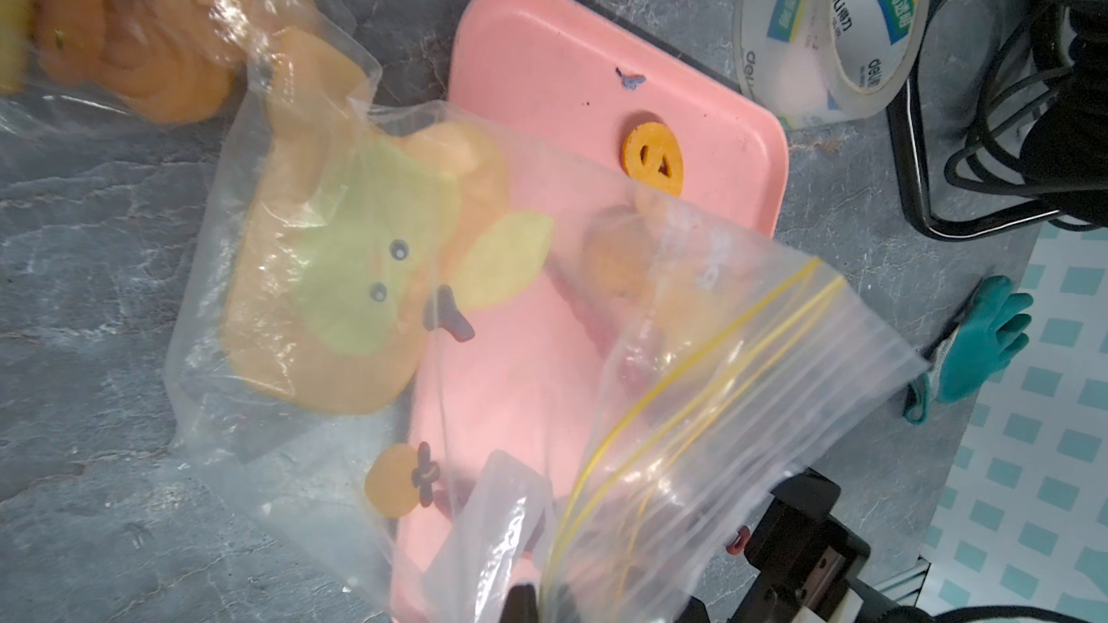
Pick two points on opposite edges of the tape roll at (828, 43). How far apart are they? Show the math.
Real span ≈ 10.3 cm
Edge pixels: (736, 57), (915, 57)
Span in pixels = 915 - 736 = 179 px
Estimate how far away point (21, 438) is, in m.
0.15
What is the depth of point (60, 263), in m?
0.15
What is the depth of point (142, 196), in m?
0.15
